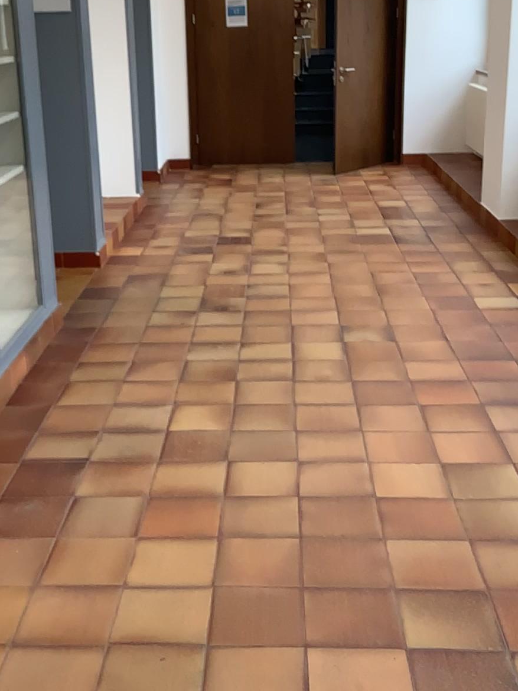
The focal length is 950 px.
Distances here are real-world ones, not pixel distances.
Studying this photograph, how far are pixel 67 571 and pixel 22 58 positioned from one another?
8.83ft

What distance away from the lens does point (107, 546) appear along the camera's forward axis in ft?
9.36

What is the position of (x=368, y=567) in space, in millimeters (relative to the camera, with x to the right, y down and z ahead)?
(304, 619, 2735)

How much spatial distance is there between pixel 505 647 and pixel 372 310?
260 cm

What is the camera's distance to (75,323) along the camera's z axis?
15.6ft

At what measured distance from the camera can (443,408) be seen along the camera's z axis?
3.74 metres

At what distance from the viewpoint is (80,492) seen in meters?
3.16

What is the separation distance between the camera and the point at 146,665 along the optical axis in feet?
7.71

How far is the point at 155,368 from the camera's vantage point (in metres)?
4.20

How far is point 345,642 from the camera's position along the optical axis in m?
2.43

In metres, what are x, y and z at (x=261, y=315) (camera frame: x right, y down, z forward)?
(0.01, -0.15, 4.84)

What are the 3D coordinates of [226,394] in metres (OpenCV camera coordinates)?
(-0.13, 0.20, 3.91)

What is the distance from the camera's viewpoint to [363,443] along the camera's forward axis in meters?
3.47

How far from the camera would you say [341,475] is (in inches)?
128
